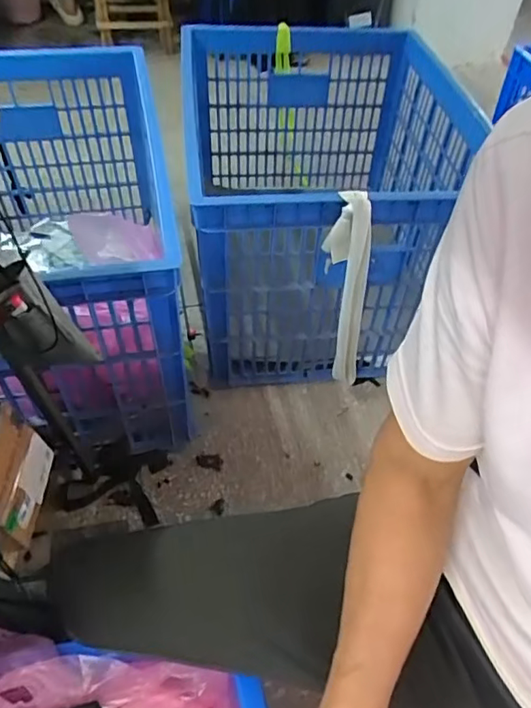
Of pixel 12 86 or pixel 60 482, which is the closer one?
pixel 60 482

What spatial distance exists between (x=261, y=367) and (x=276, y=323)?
0.159m

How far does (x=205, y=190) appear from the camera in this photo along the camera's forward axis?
180.1 cm

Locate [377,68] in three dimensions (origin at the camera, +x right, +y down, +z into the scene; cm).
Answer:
(31.6, -80.4, 154.3)

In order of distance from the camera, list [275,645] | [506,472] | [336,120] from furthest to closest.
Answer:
[336,120]
[275,645]
[506,472]

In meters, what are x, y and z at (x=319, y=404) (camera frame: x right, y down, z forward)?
(0.123, 0.116, 1.228)

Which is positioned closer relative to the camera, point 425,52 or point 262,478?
point 262,478

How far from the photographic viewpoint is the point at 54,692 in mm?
486

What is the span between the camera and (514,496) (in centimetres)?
29.7

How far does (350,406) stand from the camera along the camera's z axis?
4.059 feet

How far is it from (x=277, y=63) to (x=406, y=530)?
1556mm

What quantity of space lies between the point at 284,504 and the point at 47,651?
24.50 inches

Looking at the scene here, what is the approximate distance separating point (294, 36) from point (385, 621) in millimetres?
1472

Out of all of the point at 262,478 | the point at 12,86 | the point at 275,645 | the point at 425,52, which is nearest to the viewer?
the point at 275,645

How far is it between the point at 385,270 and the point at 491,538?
731mm

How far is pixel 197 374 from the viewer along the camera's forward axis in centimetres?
129.0

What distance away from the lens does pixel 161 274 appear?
0.802m

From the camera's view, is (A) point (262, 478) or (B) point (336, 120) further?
(B) point (336, 120)

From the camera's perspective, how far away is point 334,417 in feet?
3.962

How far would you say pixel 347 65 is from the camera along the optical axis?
1525 mm

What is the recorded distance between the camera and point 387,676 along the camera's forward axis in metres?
0.307

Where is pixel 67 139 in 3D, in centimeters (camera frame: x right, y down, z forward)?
(-49.6, -53.5, 138.4)

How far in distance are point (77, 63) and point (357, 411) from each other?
1002mm
